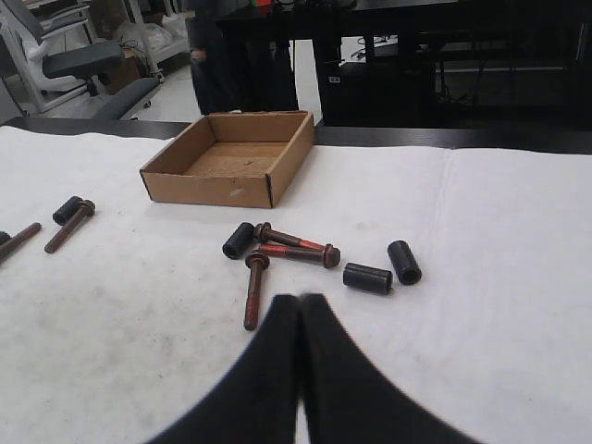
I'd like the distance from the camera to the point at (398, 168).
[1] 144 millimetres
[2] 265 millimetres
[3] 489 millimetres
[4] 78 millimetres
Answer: [3]
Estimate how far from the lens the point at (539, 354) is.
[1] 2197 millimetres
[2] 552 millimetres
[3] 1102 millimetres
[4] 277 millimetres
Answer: [4]
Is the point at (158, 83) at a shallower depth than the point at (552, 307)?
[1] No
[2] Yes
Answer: [1]
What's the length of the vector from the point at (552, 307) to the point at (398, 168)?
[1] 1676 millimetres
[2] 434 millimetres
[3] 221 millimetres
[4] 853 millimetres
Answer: [3]
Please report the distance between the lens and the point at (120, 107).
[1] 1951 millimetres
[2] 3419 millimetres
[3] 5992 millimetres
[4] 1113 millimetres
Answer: [4]
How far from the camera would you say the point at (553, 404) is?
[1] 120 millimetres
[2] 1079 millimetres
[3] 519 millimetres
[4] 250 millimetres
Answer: [4]
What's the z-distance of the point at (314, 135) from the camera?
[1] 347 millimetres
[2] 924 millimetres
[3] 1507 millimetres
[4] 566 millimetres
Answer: [4]
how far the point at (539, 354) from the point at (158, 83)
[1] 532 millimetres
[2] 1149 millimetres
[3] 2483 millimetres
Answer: [2]
